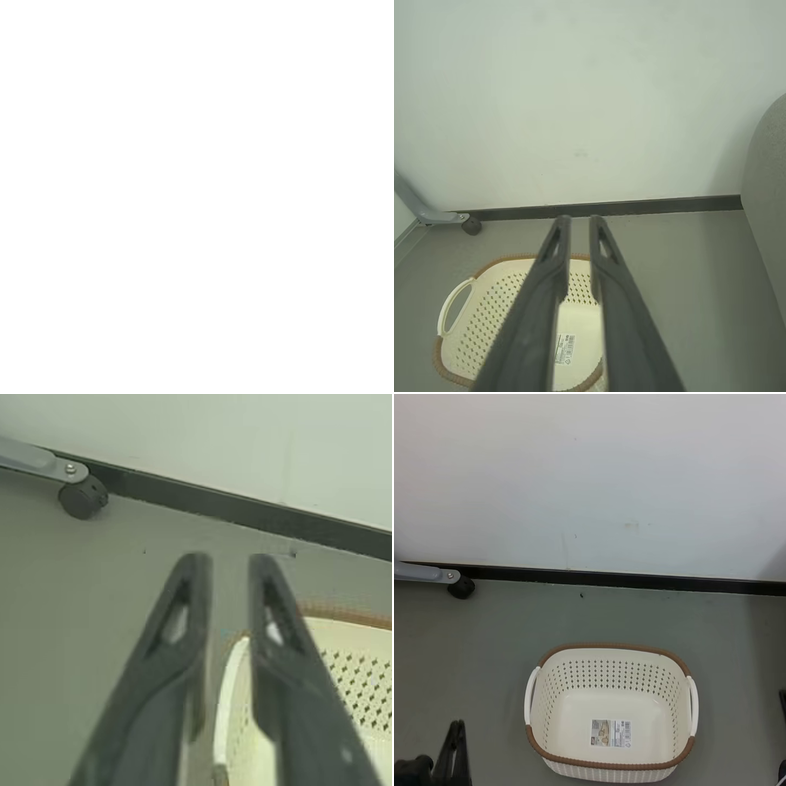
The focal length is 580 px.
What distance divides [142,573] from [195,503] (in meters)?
0.148

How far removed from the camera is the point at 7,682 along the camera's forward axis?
61.4 cm

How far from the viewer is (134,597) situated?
0.713m

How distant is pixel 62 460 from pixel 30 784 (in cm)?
43.2

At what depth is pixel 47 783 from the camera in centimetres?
54.4

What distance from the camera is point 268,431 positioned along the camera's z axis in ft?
2.366

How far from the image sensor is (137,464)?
80.5 cm

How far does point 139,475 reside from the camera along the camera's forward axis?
815 millimetres

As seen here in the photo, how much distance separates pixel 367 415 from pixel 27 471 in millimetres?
455

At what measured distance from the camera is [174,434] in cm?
75.9

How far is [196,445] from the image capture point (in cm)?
76.4

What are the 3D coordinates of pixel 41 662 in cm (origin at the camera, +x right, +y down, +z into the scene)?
(-16.6, 7.8, 63.4)

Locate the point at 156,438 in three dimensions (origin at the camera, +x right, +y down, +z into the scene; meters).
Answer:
(-0.052, -0.207, 0.768)

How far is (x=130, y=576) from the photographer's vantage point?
2.423ft

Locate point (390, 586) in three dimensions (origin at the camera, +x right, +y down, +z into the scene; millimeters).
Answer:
(270, -6, 777)
